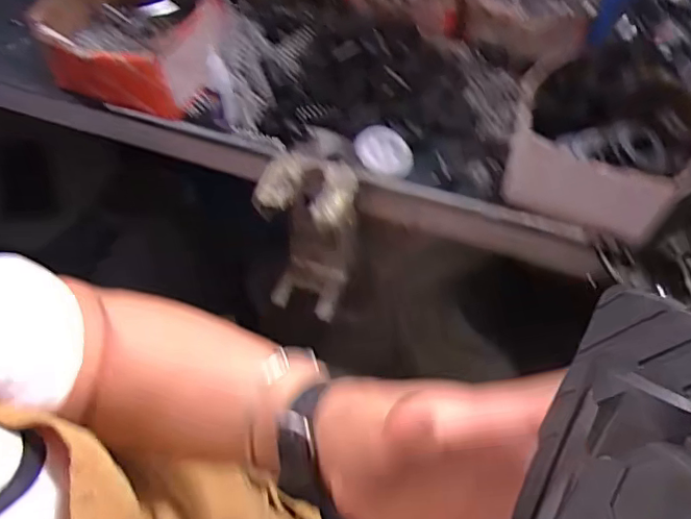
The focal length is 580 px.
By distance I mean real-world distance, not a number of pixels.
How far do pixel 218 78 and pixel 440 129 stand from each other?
21.9 cm

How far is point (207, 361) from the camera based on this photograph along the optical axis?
34.0cm

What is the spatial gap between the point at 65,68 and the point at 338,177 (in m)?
0.30

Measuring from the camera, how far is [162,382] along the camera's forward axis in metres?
0.33

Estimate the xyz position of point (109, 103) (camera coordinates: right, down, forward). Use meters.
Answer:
(-0.240, -0.159, 0.594)

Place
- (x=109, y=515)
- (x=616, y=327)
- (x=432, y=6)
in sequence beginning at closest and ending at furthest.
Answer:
1. (x=616, y=327)
2. (x=109, y=515)
3. (x=432, y=6)

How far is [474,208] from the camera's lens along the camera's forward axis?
20.47 inches

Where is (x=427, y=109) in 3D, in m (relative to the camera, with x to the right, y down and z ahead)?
(0.085, -0.154, 0.597)

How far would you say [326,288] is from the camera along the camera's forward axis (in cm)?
61.7

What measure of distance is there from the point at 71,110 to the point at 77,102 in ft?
0.07

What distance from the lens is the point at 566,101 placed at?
1.649 feet

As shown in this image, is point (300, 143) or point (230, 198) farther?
point (230, 198)

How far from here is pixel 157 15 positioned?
627mm

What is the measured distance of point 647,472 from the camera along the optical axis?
14.4 cm

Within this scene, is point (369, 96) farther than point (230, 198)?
No

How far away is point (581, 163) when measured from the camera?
0.45 m

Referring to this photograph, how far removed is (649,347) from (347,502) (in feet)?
0.52

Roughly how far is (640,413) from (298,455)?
7.00 inches

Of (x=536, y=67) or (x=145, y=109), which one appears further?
(x=145, y=109)

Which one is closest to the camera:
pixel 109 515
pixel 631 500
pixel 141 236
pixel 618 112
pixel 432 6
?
pixel 631 500

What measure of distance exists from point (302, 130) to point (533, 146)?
0.23 metres

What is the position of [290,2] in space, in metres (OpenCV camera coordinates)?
(-0.064, -0.296, 0.668)

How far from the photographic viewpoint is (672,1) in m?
0.62
